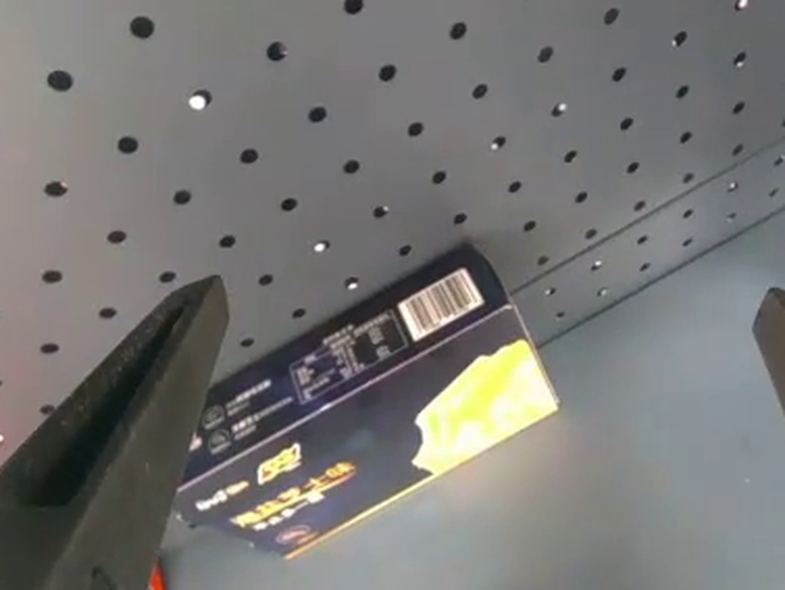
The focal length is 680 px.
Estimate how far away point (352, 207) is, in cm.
25.5
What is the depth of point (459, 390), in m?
0.30
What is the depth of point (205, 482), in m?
0.28
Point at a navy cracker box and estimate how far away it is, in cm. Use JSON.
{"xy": [407, 386], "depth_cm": 28.1}
